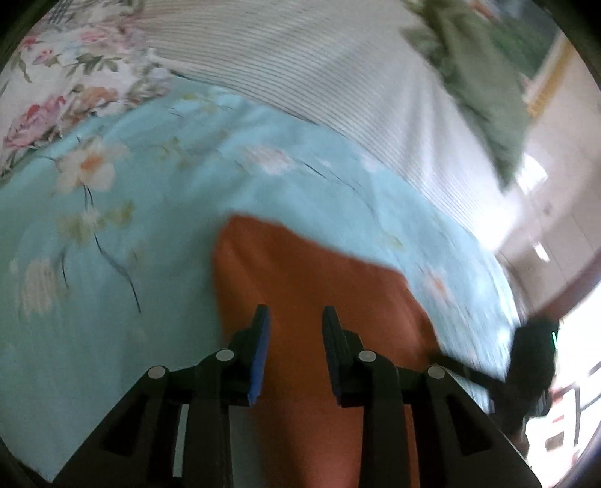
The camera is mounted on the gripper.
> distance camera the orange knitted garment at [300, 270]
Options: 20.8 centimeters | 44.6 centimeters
20.8 centimeters
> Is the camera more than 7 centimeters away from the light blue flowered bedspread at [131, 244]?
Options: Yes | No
Yes
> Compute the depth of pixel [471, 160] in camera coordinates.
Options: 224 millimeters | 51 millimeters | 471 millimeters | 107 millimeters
471 millimeters
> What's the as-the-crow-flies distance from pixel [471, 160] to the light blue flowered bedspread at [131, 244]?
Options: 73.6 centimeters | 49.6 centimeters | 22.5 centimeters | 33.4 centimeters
73.6 centimeters
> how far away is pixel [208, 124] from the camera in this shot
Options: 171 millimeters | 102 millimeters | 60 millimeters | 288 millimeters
288 millimeters
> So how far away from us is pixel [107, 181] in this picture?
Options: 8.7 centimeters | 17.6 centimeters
17.6 centimeters
